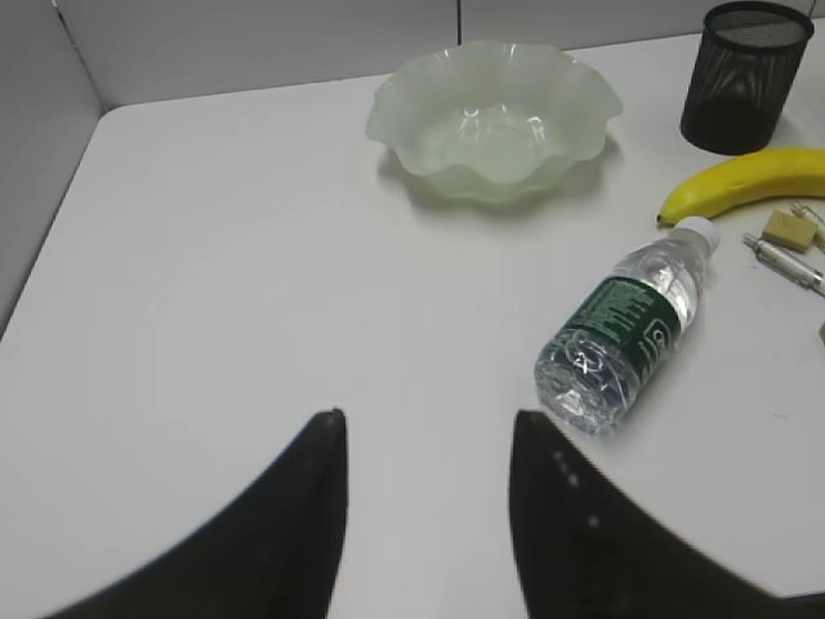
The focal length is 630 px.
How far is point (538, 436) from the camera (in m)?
0.104
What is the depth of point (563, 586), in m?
0.083
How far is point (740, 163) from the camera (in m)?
0.505
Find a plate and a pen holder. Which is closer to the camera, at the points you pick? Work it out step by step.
Plate: pixel (496, 116), depth: about 62.0 cm
Pen holder: pixel (741, 71), depth: about 50.6 cm
Depths: 50.6 < 62.0
Answer: pen holder
